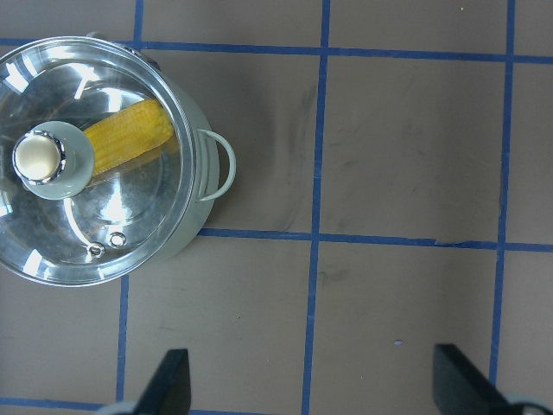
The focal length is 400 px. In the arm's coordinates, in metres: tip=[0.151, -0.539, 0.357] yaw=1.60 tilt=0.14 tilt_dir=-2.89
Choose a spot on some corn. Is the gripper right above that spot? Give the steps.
Corn: pixel (139, 129)
Going straight down, the gripper lands at: (297, 263)
Gap right in the picture ≈ -0.165 m
Gap up in the picture ≈ 0.154 m
Picture right, in the arm's axes = (cos(yaw), sin(yaw)) = (cos(1.60), sin(1.60)) = (-0.029, 1.000)
Picture up, in the arm's axes = (-sin(yaw), cos(yaw)) = (-1.000, -0.029)
Move = gap right × picture right + gap up × picture up = -0.165 × (-0.029, 1.000) + 0.154 × (-1.000, -0.029) = (-0.149, -0.169) m
Goal = tip + move = (0.151, -0.539) + (-0.149, -0.169) = (0.002, -0.708) m
Distance to move = √((-0.149)² + (-0.169)²) = 0.225 m
Lined up (within 0.02 m)? 0.225 ≥ 0.02, so no
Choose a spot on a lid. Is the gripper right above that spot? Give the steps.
Lid: pixel (78, 226)
Going straight down, the gripper lands at: (297, 263)
Gap right in the picture ≈ -0.231 m
Gap up in the picture ≈ 0.053 m
Picture right, in the arm's axes = (cos(yaw), sin(yaw)) = (cos(1.60), sin(1.60)) = (-0.029, 1.000)
Picture up, in the arm's axes = (-sin(yaw), cos(yaw)) = (-1.000, -0.029)
Move = gap right × picture right + gap up × picture up = -0.231 × (-0.029, 1.000) + 0.053 × (-1.000, -0.029) = (-0.046, -0.233) m
Goal = tip + move = (0.151, -0.539) + (-0.046, -0.233) = (0.105, -0.772) m
Distance to move = √((-0.046)² + (-0.233)²) = 0.237 m
Lined up (within 0.02 m)? 0.237 ≥ 0.02, so no
